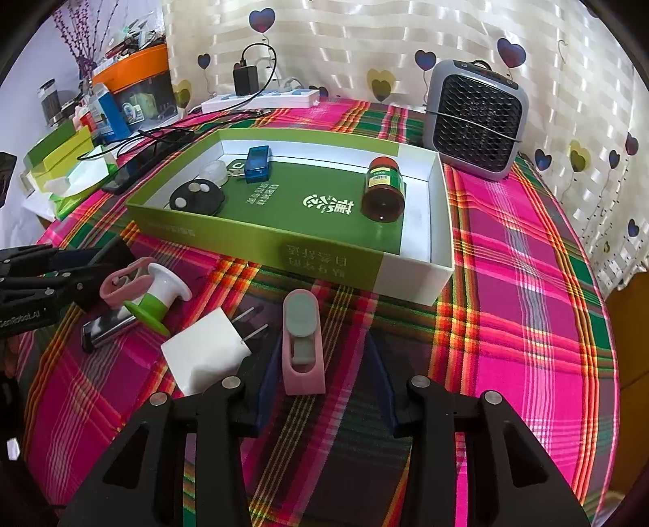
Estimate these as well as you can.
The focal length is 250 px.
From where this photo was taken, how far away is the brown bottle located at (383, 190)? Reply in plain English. 15.8 centimeters from the camera.
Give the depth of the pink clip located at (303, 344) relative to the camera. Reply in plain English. Estimated at 10.7 centimeters.
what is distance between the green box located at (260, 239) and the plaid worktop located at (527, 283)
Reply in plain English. Roughly 19.6 centimeters in a straight line.
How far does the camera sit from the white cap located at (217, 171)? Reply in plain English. Maybe 20.4 centimeters.
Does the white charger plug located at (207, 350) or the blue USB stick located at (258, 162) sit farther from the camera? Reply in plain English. The blue USB stick.
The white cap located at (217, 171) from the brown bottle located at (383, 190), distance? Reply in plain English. About 15.1 centimeters.
